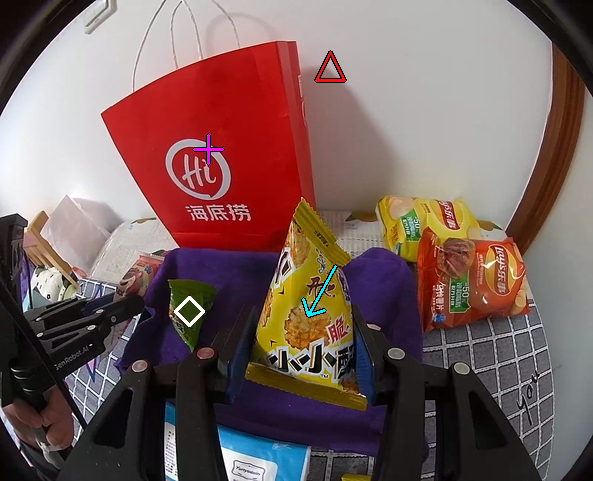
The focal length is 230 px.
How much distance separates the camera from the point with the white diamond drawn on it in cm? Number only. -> 24.0
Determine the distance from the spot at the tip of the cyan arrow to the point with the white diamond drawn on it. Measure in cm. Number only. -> 21.0
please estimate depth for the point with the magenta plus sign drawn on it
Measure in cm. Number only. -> 19.8
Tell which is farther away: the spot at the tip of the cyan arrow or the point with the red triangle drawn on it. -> point with the red triangle drawn on it
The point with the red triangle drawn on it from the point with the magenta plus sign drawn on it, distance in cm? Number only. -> 18.7
